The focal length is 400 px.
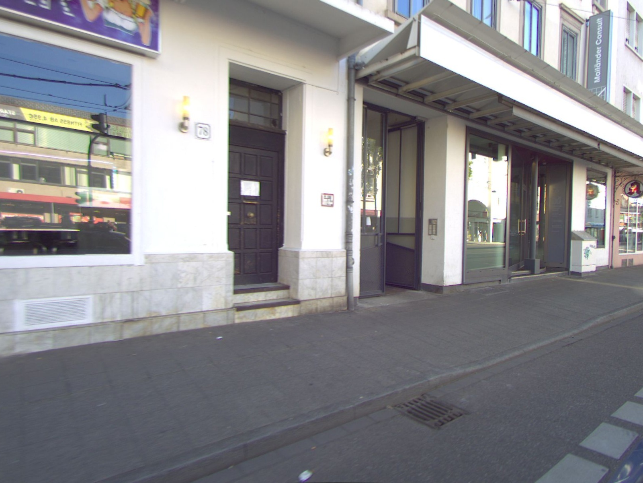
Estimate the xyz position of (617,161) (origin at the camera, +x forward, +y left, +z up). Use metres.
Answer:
(13.41, -10.26, 2.68)

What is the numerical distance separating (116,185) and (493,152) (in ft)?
33.5

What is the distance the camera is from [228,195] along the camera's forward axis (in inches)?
234

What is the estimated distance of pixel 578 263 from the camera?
466 inches

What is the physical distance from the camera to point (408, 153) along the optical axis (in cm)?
896

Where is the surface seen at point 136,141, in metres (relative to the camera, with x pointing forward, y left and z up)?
(4.64, 2.12, 1.10)

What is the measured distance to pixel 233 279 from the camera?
17.6 feet

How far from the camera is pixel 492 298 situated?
25.6ft

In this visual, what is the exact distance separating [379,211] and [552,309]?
3626mm

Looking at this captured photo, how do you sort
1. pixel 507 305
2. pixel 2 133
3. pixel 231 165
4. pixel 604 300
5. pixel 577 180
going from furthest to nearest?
1. pixel 577 180
2. pixel 2 133
3. pixel 604 300
4. pixel 507 305
5. pixel 231 165

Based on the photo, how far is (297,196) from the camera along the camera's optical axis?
243 inches

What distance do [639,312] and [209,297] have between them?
8.08 metres

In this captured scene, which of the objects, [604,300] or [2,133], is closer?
[604,300]

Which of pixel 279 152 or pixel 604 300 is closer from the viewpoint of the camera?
pixel 279 152

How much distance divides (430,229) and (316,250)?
3.36m

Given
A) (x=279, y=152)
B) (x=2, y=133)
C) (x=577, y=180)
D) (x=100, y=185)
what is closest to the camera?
(x=100, y=185)

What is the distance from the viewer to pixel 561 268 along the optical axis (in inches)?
468

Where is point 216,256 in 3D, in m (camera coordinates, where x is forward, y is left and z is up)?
(5.25, 1.35, -0.18)

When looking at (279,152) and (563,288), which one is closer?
(279,152)

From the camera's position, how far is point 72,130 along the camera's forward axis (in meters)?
9.09

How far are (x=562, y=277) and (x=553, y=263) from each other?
146 cm

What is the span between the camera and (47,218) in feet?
13.7

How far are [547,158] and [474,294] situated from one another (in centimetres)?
655
